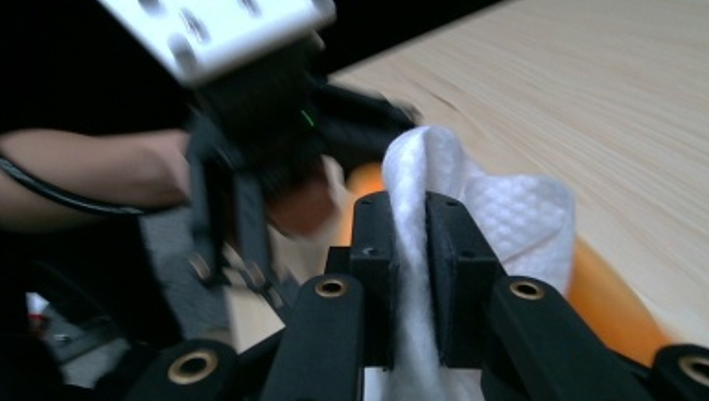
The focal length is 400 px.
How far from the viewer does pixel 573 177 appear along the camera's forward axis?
0.975ft

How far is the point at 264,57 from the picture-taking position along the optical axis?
155mm

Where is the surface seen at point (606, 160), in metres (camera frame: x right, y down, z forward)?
(0.194, -0.030, 0.300)

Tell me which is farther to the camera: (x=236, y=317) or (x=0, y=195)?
(x=0, y=195)

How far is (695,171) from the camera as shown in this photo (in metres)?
0.269

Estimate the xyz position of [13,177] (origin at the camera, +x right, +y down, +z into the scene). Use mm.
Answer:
(-252, -17, 301)

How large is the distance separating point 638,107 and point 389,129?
272 millimetres

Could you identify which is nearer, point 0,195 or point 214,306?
point 0,195

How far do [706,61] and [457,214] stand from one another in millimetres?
423

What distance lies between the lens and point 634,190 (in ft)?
0.894

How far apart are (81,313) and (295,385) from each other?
1555mm

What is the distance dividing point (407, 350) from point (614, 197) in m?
0.259

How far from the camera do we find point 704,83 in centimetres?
33.5

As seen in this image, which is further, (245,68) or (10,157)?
(10,157)

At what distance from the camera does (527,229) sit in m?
0.115

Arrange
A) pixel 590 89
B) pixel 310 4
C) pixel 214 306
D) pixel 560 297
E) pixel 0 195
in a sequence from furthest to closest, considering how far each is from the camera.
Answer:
pixel 214 306 → pixel 590 89 → pixel 0 195 → pixel 310 4 → pixel 560 297

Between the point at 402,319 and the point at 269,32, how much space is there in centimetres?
11.4

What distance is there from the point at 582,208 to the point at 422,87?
0.251 m

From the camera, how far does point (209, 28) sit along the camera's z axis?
0.465 ft

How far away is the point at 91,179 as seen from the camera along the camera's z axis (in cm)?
29.9

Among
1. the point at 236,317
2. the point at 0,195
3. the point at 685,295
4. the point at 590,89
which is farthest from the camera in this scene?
the point at 590,89

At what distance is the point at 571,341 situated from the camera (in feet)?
0.176

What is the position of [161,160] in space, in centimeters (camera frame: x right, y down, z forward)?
(-13.5, -2.8, 28.4)
